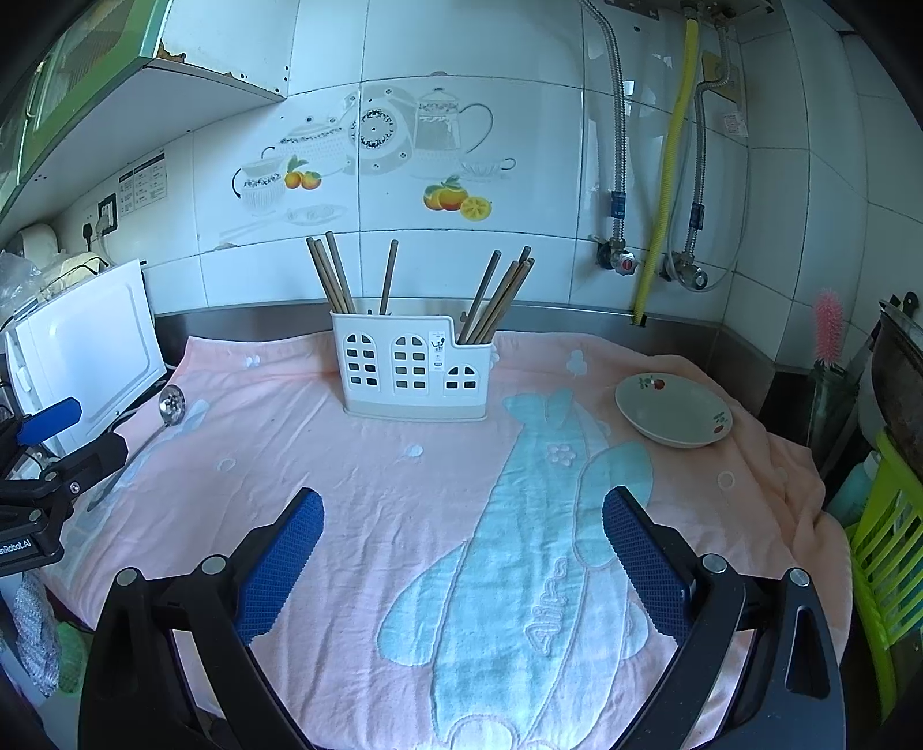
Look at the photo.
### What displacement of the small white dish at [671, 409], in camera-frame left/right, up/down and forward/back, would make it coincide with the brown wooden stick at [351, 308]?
left by 0.444 m, up by 0.123 m, back by 0.084 m

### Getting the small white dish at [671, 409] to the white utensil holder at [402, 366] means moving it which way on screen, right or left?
left

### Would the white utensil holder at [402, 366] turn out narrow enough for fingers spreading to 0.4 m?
yes

